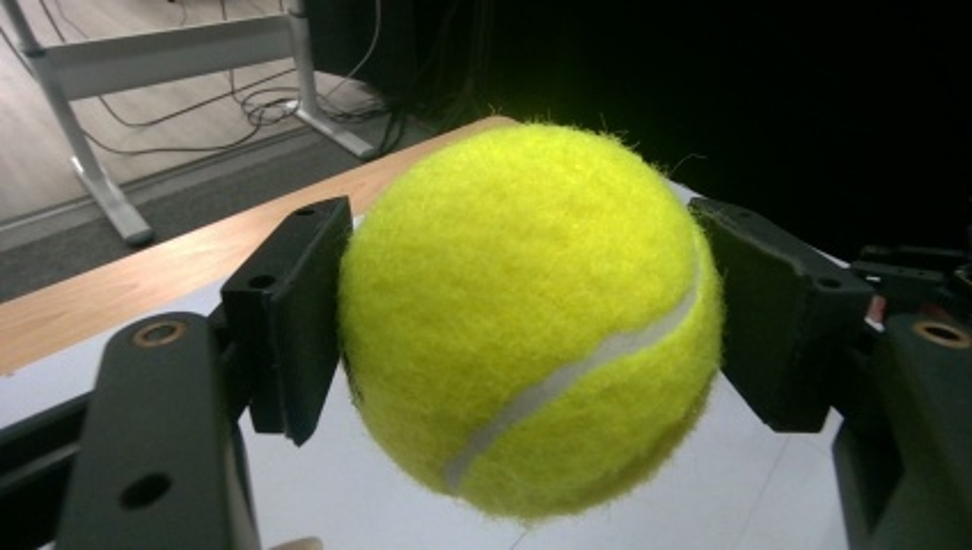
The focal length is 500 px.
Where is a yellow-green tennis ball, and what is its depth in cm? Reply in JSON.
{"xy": [530, 305], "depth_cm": 5.6}
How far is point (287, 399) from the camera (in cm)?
7.8
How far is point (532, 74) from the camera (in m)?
1.554
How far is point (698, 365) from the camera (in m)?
0.066
